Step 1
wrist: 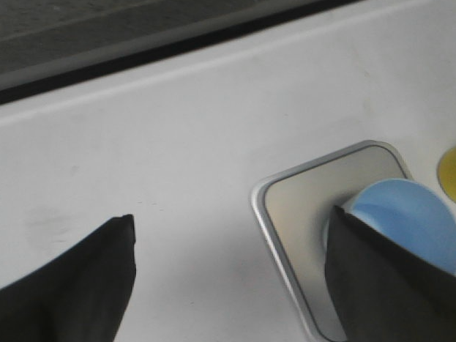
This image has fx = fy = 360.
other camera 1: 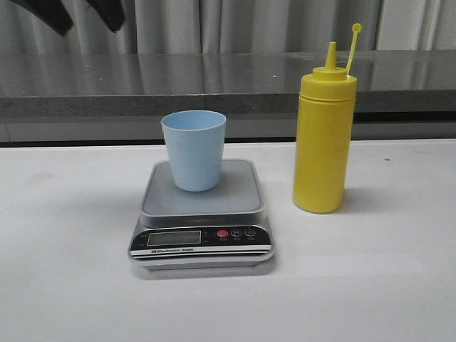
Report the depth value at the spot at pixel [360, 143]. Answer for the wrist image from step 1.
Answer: 35.3 cm
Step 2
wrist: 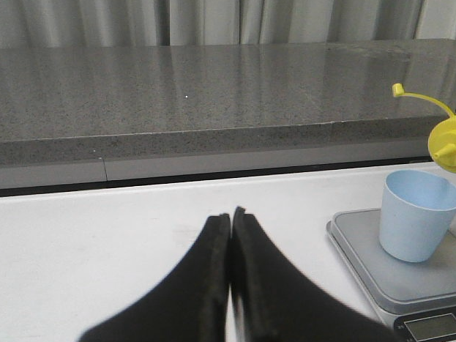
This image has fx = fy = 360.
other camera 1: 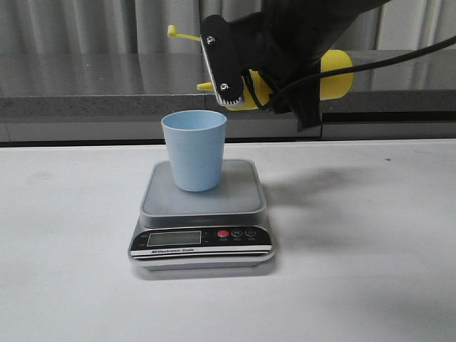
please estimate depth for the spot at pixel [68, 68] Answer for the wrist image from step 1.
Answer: 34.1 cm
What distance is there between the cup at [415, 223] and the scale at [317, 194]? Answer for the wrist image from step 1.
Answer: 8.2 cm
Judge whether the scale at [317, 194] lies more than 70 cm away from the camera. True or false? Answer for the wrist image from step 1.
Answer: false
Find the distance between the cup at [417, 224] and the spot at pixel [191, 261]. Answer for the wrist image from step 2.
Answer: 33.8 cm
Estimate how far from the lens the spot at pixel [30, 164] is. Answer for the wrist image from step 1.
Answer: 34.2 cm
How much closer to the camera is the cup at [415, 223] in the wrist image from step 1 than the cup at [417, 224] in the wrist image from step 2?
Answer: 10.6 cm
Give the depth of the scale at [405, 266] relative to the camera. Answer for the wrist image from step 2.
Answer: 39.7 cm
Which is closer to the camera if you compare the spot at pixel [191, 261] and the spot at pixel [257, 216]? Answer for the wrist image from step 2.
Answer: the spot at pixel [191, 261]
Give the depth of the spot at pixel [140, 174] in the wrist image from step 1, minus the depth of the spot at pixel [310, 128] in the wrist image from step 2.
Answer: -23.6 cm
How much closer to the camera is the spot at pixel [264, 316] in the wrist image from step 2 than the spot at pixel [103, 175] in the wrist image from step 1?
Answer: 27.9 cm
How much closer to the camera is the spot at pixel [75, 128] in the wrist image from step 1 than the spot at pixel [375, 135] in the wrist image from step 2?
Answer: 26.2 cm
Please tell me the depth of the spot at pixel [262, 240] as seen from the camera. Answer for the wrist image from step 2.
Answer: 10.1 cm
